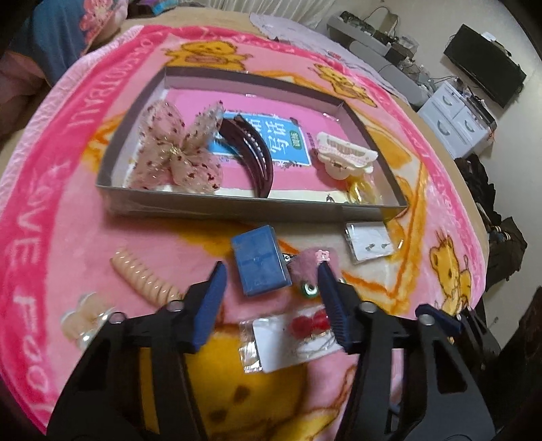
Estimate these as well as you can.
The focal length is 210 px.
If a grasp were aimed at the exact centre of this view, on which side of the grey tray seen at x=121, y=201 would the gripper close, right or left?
right
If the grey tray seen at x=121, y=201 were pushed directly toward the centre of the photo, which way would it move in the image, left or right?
right
